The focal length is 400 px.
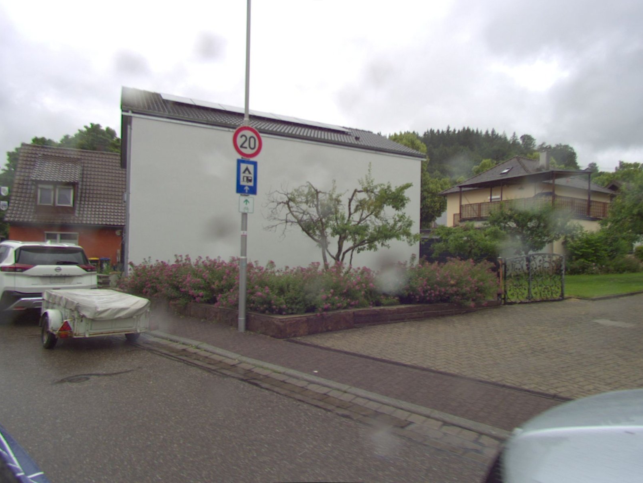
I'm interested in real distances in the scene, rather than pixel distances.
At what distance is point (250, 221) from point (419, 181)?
7635 mm

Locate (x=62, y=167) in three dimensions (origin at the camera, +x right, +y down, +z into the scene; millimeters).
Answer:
(-16080, -4483, 24931)

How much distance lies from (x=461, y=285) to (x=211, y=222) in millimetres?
8068

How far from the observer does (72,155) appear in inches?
1051

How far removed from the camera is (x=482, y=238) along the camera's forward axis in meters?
15.6

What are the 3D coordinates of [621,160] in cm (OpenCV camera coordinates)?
(5051, -1317, 6752)

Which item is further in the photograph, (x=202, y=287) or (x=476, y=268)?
(x=476, y=268)

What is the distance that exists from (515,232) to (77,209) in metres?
24.2

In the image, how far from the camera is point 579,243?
21.2 meters

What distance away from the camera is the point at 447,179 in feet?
150

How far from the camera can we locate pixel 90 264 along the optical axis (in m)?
8.48

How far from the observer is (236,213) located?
44.4 ft

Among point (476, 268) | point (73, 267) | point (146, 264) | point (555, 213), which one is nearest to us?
point (73, 267)

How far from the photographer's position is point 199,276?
27.0ft

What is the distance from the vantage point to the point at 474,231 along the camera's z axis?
1444 centimetres

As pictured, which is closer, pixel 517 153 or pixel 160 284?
pixel 160 284

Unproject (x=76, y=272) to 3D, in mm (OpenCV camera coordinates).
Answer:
(-5124, 630, 8398)

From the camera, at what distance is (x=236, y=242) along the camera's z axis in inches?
533

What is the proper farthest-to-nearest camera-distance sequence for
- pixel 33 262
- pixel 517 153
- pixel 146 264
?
1. pixel 517 153
2. pixel 146 264
3. pixel 33 262

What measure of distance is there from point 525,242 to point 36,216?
2537 centimetres

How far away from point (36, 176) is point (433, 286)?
24245 millimetres

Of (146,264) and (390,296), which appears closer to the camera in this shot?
(390,296)

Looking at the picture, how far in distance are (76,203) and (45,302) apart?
67.8 ft
